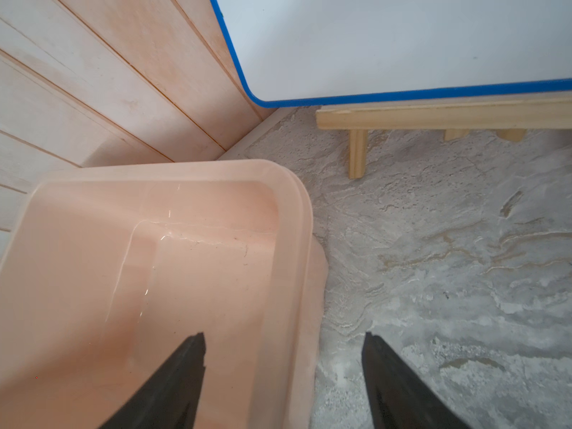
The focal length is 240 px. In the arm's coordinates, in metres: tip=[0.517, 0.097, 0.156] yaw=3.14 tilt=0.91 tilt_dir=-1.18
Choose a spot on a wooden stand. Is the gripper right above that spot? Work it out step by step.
Wooden stand: at (476, 114)
Spot straight below the gripper: (287, 348)
Error right in the picture ≈ 0.096 m
Error up in the picture ≈ 0.114 m
Picture right, in the arm's axes = (cos(yaw), sin(yaw)) = (cos(3.14), sin(3.14)) = (-1.000, 0.002)
Picture up, in the arm's axes = (-sin(yaw), cos(yaw)) = (-0.002, -1.000)
Move = error right × picture right + error up × picture up = 0.096 × (-1.000, 0.002) + 0.114 × (-0.002, -1.000) = (-0.096, -0.114) m
Target = tip + move = (0.517, 0.097) + (-0.096, -0.114) = (0.421, -0.017) m
Length of the move = √((-0.096)² + (-0.114)²) = 0.149 m
Lined up (within 0.02 m)? 0.149 ≥ 0.02, so no
